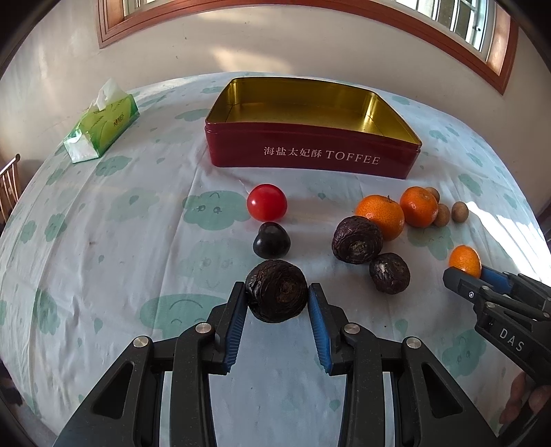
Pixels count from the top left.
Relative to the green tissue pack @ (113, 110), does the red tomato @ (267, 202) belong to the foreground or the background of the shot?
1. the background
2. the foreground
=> 2. the foreground
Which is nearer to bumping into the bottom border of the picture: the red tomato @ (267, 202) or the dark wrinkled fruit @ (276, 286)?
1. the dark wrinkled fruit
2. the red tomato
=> 1. the dark wrinkled fruit
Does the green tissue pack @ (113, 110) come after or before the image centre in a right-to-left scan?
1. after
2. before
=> 1. after
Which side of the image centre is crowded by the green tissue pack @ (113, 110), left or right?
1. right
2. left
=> 2. left
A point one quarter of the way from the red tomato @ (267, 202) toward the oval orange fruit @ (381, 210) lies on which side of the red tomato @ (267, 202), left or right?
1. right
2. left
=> 1. right
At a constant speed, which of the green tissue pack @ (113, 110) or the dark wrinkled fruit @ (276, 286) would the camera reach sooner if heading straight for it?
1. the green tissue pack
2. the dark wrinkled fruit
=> 2. the dark wrinkled fruit
